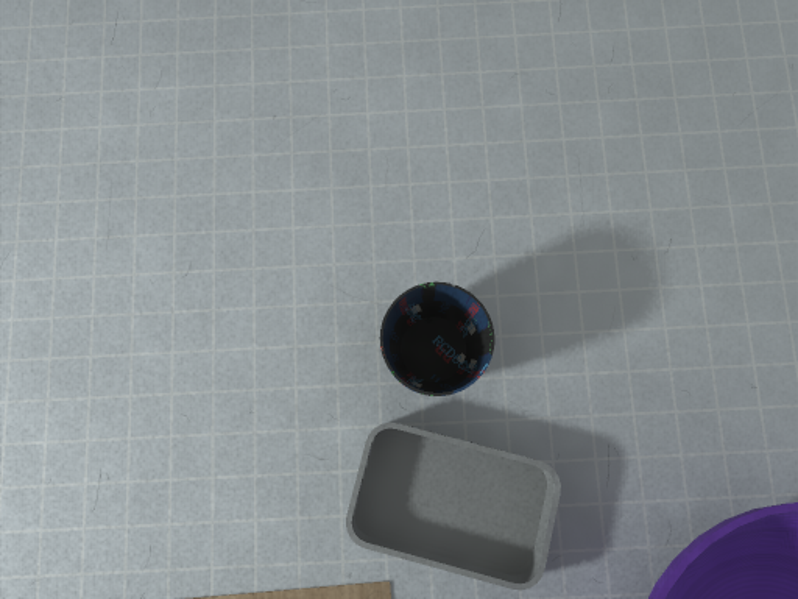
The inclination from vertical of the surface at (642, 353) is 90°.
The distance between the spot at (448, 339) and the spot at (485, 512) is 86 mm.
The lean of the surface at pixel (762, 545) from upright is 48°.
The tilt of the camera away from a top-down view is 11°.
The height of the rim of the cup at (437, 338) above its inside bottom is 45 mm.
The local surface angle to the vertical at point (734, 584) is 82°.
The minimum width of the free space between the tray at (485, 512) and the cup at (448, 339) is 17 mm.
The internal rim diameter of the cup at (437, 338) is 48 mm.
